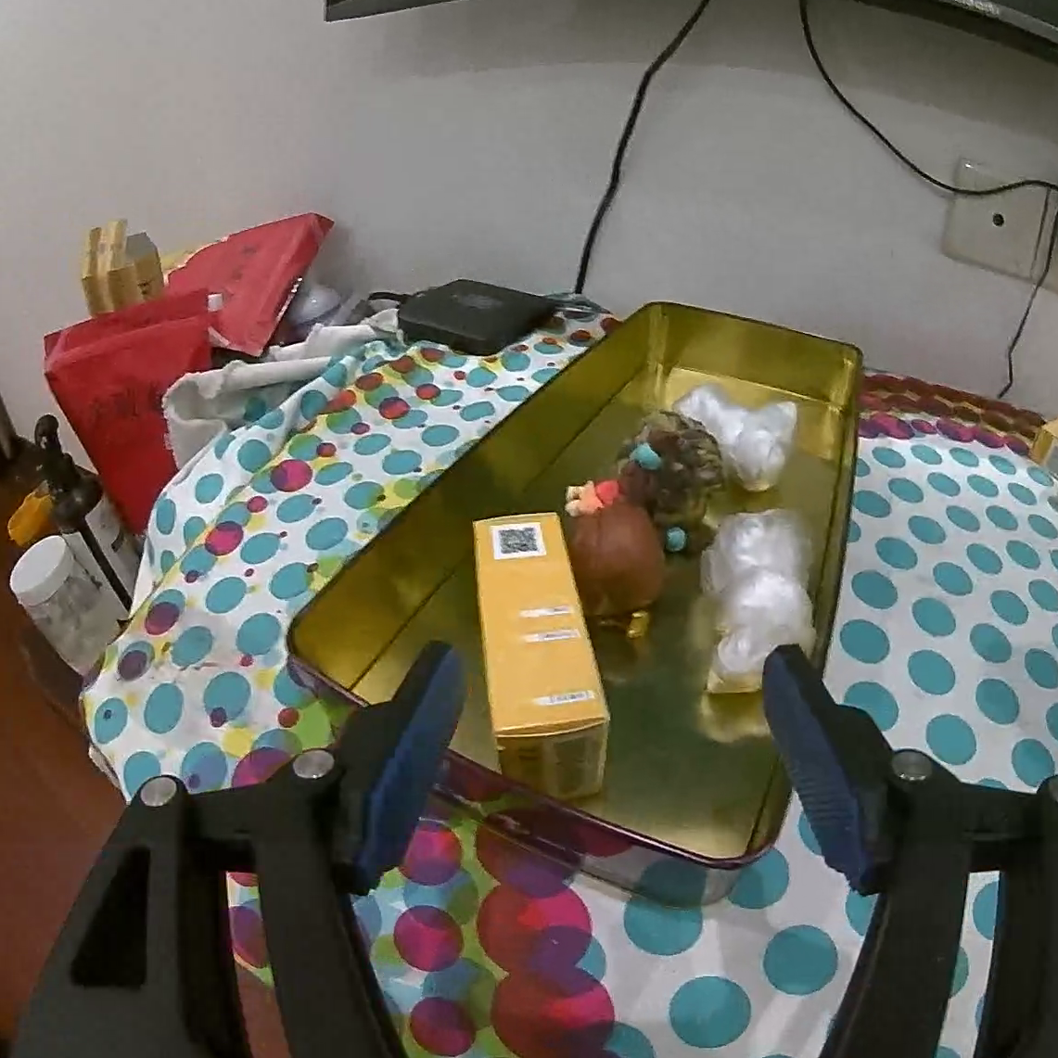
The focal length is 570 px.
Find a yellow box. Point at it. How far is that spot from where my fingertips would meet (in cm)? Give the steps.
Where the fingertips would meet: at (610, 644), depth ≈ 13.1 cm
Yellow box: at (546, 699), depth ≈ 14.1 cm
Forward = object depth - fingertip depth = 14.1 - 13.1 = 1.0 cm
Right of the fingertips ≈ -1.7 cm
Down from the fingertips ≈ 1.8 cm
Straight-line distance = √(forward² + right² + down²) = √(1.0² + (-1.7)² + 1.8²) = 2.7 cm
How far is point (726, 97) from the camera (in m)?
0.364
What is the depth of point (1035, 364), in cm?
40.2
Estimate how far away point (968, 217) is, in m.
0.353
